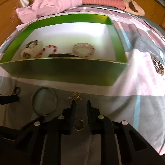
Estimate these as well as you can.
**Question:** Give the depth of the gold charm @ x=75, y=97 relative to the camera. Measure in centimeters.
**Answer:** Roughly 14.1 cm

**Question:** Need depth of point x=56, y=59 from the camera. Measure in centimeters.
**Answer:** Roughly 9.1 cm

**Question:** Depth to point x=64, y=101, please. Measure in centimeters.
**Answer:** Roughly 13.8 cm

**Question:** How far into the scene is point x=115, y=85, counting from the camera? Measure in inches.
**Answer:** Roughly 5.8 in

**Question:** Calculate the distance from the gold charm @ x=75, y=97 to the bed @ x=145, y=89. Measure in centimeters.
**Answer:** Roughly 16.2 cm

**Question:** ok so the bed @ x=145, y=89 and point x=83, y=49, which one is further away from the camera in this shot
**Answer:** Point x=83, y=49

